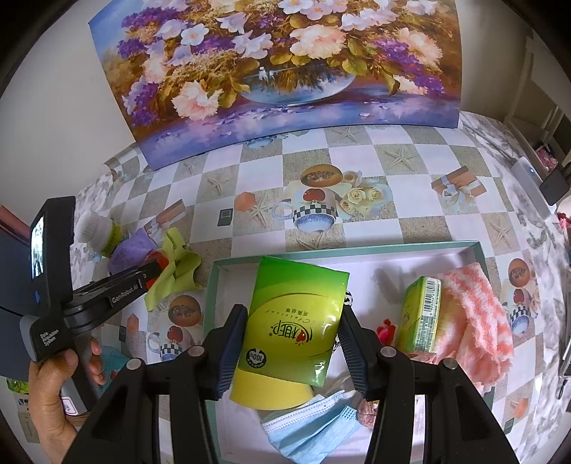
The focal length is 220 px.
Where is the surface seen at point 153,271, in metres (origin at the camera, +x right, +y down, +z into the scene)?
(-0.156, 0.023, 0.217)

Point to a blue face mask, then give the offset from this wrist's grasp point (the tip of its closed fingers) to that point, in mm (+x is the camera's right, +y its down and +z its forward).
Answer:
[314,428], offset (22, 126, 23)

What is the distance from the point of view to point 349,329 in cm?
9.5

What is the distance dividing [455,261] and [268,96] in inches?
13.09

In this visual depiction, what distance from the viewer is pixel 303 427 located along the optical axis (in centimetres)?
15.5

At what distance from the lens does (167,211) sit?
1.013 feet

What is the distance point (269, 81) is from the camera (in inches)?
9.69

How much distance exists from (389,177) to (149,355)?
1.298ft

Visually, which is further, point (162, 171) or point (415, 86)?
point (162, 171)

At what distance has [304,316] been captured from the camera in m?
0.102

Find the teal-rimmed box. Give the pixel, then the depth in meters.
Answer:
[357,251], 0.203 meters

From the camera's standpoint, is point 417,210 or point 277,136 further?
point 277,136

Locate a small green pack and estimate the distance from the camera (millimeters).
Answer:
(421,314), 146 millimeters

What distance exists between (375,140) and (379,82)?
97 mm

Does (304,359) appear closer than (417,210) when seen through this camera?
Yes

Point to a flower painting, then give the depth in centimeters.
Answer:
(278, 71), 23.4 centimeters

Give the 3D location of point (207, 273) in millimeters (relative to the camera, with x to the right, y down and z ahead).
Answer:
(-99, 27, 253)

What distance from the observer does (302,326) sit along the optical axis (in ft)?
0.333

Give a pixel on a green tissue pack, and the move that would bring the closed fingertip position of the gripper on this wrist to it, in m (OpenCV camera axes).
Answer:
[296, 325], offset (0.003, -0.001, -0.028)

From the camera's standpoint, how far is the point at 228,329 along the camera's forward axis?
0.305ft

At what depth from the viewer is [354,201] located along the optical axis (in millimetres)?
247

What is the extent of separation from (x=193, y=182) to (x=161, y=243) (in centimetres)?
11.0

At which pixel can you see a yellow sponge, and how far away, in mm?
[268, 393], 160 mm
